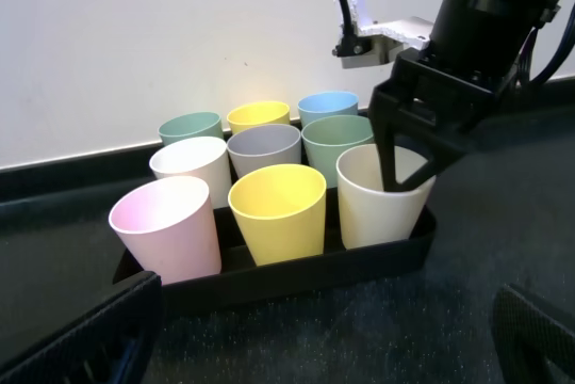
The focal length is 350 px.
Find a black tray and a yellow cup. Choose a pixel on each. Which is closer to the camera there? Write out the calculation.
Black tray: pixel (246, 283), depth ≈ 27.7 cm
Yellow cup: pixel (277, 196), depth ≈ 31.8 cm
Compare the depths: 27.7 < 31.8
Answer: black tray
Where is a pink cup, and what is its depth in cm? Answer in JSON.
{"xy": [163, 238], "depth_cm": 25.1}
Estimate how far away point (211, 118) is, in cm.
46.7
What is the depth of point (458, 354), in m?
0.234
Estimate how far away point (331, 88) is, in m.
0.513
